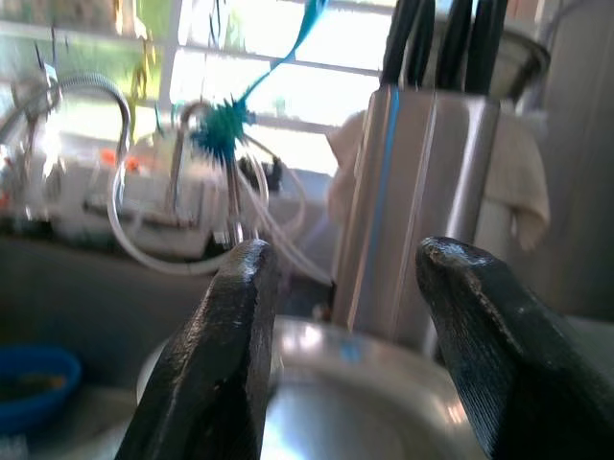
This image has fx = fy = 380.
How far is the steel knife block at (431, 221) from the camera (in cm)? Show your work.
True span ≈ 10.6 cm
Endpoints: (352, 205), (475, 230)
Span in the image = sqrt((475 - 352)^2 + (230 - 205)^2) = 126 px
Depth = focal length * true span / span in the image = 380 * 10.6 / 126 = 32.0 cm
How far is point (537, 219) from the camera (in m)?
0.448
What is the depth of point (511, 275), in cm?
7.1
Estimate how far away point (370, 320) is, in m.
0.323
